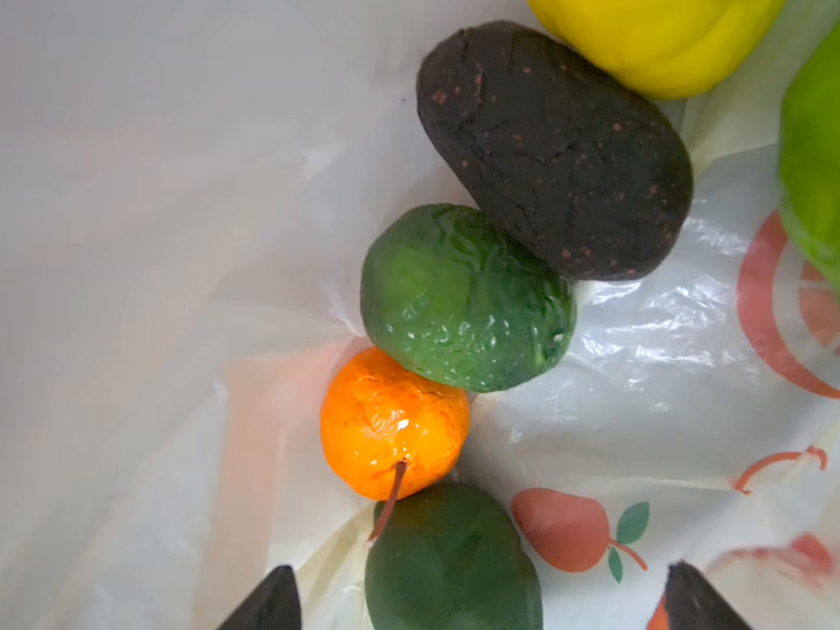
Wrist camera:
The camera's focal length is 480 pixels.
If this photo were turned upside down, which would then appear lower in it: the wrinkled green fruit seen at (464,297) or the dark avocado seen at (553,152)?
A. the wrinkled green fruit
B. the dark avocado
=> B
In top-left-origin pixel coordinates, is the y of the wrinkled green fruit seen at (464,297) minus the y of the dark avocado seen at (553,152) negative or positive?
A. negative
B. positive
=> B
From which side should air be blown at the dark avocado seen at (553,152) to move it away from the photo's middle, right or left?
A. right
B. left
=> B
